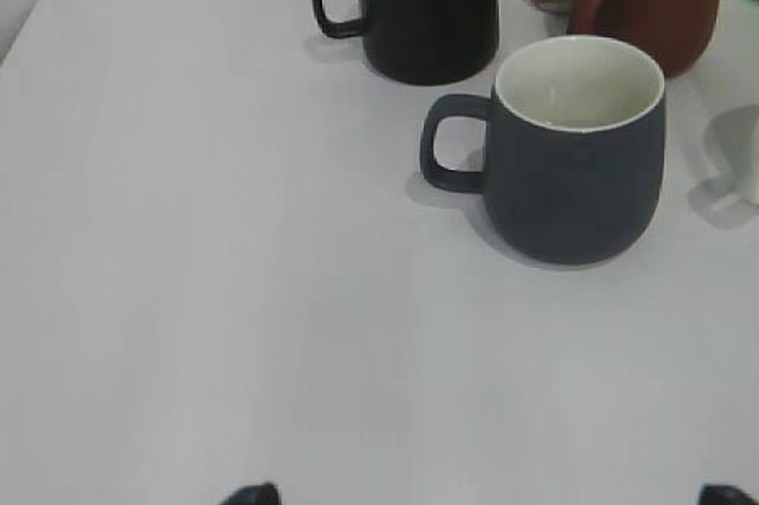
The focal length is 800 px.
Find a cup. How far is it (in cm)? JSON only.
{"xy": [568, 183], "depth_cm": 35.7}
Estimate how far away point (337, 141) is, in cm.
47.7
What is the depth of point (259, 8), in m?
0.587
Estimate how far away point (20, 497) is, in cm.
32.2
